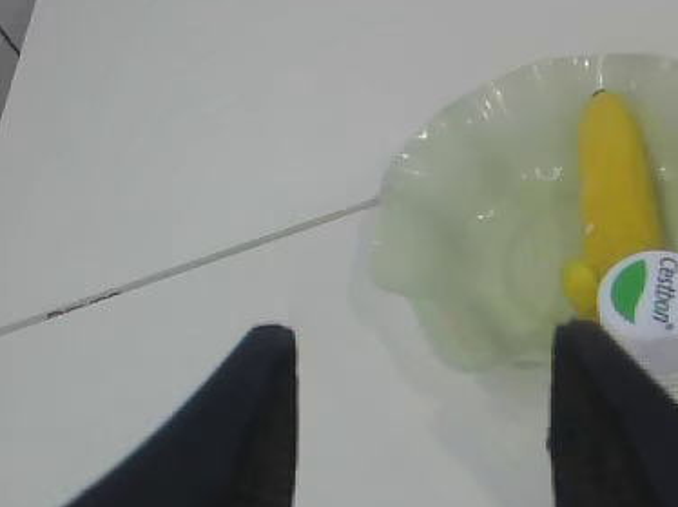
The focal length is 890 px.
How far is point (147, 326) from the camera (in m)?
0.556
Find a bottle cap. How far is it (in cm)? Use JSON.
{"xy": [655, 297], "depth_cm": 24.9}
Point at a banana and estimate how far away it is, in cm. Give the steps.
Location: (619, 203)
Edges: (580, 203), (658, 211)
Apparent size = sqrt((658 - 580)^2 + (211 - 203)^2) = 78 px
True size ≈ 4.0 cm
Distance = focal length * true size / apparent size = 890 * 4.0 / 78 = 45.6 cm
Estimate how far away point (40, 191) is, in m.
0.699
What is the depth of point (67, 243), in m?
0.641
